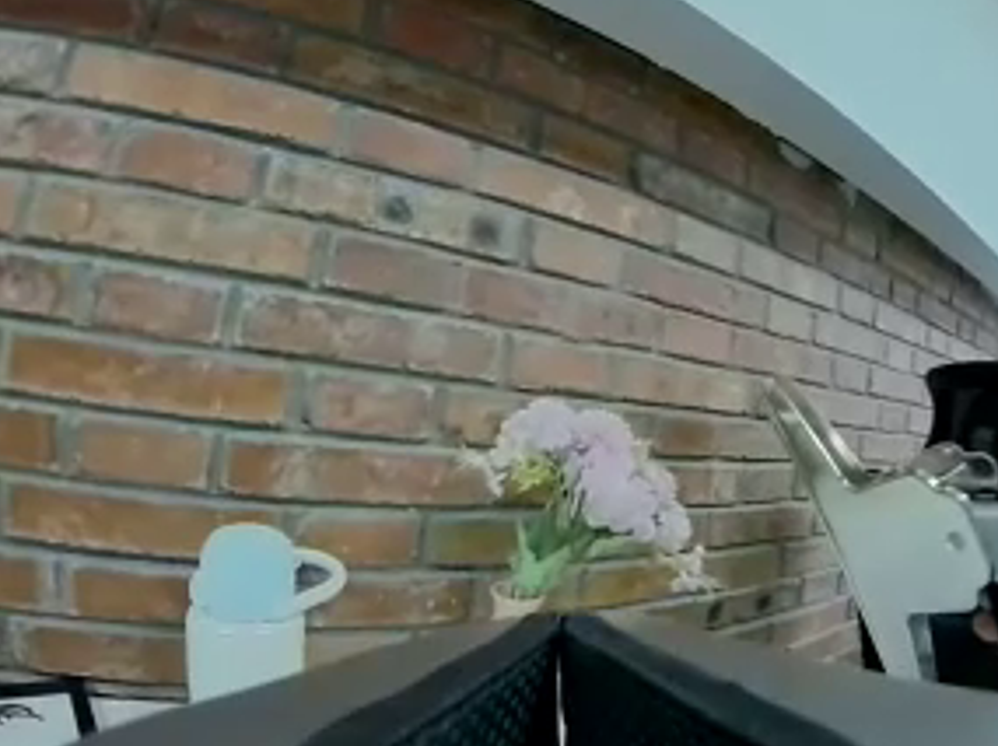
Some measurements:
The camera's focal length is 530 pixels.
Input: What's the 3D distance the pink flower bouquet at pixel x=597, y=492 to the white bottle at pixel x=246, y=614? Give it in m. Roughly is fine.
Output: 0.25 meters.
